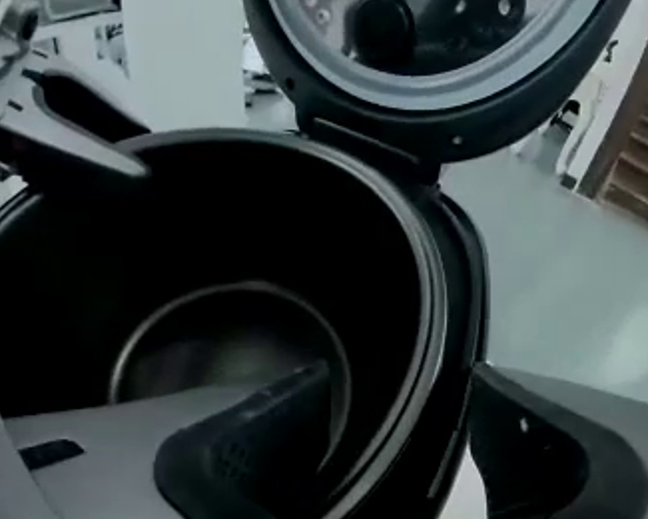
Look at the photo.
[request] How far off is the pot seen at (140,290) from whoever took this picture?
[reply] That's 21.1 centimetres.
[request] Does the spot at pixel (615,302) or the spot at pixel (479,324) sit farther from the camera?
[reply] The spot at pixel (615,302), it's more distant.
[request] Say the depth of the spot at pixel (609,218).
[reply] Depth: 131.5 centimetres.
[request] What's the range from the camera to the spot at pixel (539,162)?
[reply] About 174.8 centimetres from the camera.
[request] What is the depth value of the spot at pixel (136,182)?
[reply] I'd estimate 18.3 centimetres.
